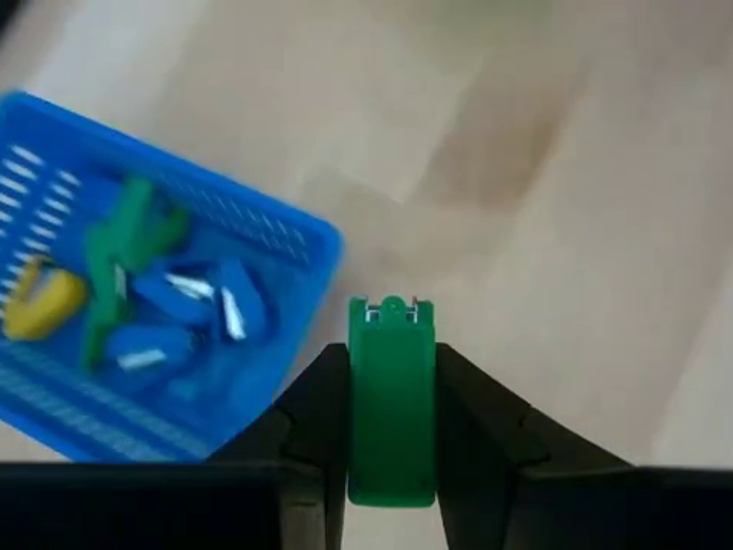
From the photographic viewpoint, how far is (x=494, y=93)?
9.41 inches

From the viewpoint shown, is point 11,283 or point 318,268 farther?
point 11,283

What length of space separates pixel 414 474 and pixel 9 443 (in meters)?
0.230

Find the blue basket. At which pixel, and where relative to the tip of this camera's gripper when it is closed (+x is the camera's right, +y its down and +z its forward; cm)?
(104, 329), offset (-12.6, 0.5, 11.3)

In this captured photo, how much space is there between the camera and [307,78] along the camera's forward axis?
244 mm

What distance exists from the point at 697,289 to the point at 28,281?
299mm

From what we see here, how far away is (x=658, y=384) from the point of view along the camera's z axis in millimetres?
216

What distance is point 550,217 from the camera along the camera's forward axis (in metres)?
0.229

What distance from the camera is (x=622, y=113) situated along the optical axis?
235 millimetres

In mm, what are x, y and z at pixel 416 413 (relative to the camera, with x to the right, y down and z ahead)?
(8, 24, 86)

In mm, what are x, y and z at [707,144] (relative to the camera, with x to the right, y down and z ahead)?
(153, -59, 231)

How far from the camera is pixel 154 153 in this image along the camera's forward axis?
18.2 cm

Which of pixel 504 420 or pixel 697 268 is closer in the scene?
pixel 504 420

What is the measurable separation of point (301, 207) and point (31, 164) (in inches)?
4.71

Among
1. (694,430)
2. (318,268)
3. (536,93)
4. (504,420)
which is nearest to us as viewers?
(504,420)

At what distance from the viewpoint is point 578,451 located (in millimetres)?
63

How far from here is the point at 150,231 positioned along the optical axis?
0.218 meters

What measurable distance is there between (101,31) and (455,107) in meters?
0.190

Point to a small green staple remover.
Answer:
(390, 399)
